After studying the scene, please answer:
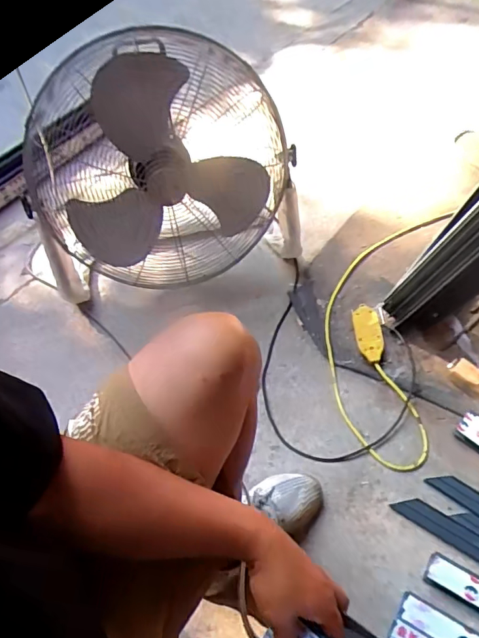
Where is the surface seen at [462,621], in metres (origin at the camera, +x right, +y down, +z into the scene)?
(0.371, 0.505, 0.803)

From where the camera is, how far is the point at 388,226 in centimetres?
132.0

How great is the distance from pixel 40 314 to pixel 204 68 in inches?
28.46

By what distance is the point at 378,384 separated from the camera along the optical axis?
1082 millimetres

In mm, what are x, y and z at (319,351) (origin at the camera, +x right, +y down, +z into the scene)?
(190, 77, 1140)

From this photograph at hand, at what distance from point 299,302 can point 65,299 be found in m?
0.600

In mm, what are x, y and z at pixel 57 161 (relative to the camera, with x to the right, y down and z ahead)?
(-607, -526, 1611)

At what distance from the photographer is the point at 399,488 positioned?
94.9 centimetres

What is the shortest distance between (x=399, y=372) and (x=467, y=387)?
14.2 centimetres

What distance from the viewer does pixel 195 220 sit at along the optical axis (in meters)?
1.236

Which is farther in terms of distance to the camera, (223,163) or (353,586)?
(223,163)

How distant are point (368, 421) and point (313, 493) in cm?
21.1

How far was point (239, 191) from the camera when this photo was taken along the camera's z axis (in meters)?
1.179

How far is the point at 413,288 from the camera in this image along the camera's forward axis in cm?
104.7

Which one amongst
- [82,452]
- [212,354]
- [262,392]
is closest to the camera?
[82,452]

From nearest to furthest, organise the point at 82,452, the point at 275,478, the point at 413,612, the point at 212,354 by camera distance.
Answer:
1. the point at 82,452
2. the point at 212,354
3. the point at 413,612
4. the point at 275,478

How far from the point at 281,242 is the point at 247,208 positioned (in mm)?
140

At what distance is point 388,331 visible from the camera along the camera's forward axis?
115.2cm

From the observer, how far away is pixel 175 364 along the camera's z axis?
548mm

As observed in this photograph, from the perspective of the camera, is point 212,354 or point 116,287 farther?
point 116,287

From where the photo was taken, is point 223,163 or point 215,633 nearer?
point 215,633

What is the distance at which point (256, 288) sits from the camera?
1.253 metres

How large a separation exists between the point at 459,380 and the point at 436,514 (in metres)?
0.292
